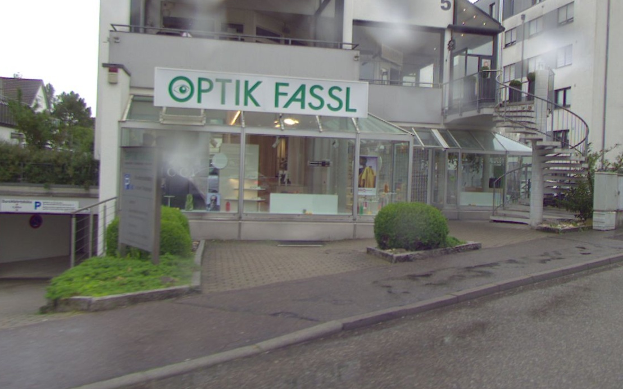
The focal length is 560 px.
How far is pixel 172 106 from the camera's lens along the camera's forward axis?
12227 mm

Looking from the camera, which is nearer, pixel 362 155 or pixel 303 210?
pixel 303 210

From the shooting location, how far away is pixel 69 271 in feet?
23.1

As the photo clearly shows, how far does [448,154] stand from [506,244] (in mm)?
12149

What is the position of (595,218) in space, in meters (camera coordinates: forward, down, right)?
(14.94, 0.62, 7.64)

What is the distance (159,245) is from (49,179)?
596 inches

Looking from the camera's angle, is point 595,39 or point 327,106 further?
point 595,39

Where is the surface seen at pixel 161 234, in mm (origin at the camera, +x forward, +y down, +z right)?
(8351, 568, -2225)

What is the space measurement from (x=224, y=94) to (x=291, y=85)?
1.51 metres

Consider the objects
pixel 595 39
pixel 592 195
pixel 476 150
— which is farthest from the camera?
pixel 595 39

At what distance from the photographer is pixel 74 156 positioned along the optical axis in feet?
66.6

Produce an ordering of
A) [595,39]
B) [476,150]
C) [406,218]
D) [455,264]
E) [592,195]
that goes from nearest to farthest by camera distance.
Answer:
[455,264]
[406,218]
[592,195]
[476,150]
[595,39]

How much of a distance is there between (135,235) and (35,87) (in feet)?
222

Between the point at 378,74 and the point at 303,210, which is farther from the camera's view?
the point at 378,74

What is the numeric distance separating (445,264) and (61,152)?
16.3 meters

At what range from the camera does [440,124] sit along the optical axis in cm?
1990

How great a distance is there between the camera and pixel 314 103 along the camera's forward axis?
41.7 feet

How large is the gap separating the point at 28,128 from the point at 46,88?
6456 cm

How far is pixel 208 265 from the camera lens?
835 centimetres

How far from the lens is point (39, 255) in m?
23.9

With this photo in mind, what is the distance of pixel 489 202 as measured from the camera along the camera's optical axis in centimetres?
1925

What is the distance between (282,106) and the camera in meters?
12.6

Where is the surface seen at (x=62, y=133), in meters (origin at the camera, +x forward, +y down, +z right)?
(23.37, -2.44, -10.41)
